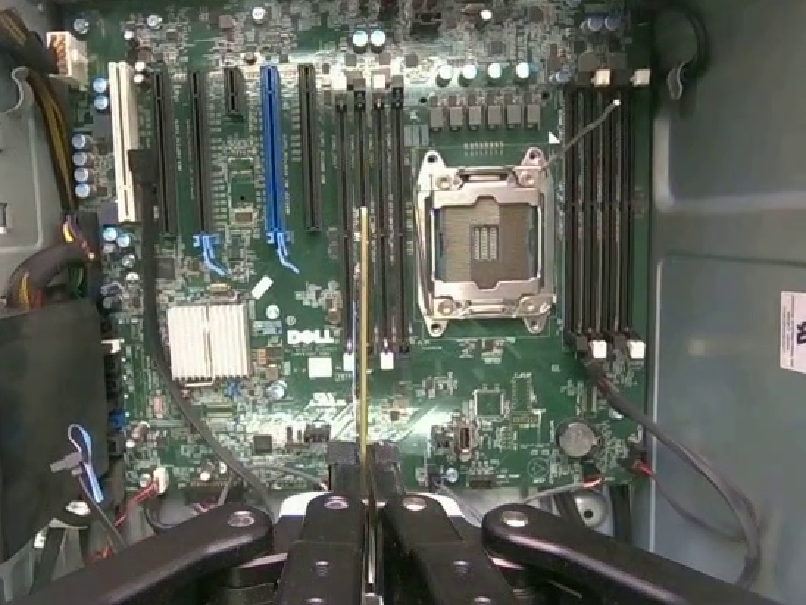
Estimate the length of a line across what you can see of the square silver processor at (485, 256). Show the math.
True span ≈ 8.4 cm
Edges: (483, 166), (488, 318)
Span in pixels = √((488 - 483)² + (318 - 166)²) = 152 px
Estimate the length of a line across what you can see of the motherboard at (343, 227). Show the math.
True span ≈ 30.3 cm
Edges: (104, 239), (646, 212)
Span in pixels = √((646 - 104)² + (239 - 212)²) = 543 px
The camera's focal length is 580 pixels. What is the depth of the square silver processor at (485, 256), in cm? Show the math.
Distance from the camera = focal length × true span / span in pixels = 580 × 8.4 / 152 = 32.1 cm
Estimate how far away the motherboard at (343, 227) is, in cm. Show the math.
Distance from the camera = focal length × true span / span in pixels = 580 × 30.3 / 543 = 32.4 cm
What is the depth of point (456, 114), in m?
0.315
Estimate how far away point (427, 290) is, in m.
0.326
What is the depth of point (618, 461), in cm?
32.8
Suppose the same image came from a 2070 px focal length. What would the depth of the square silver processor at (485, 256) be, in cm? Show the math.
Distance from the camera = focal length × true span / span in pixels = 2070 × 8.4 / 152 = 114.4 cm
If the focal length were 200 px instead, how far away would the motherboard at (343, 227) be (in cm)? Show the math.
Distance from the camera = focal length × true span / span in pixels = 200 × 30.3 / 543 = 11.2 cm
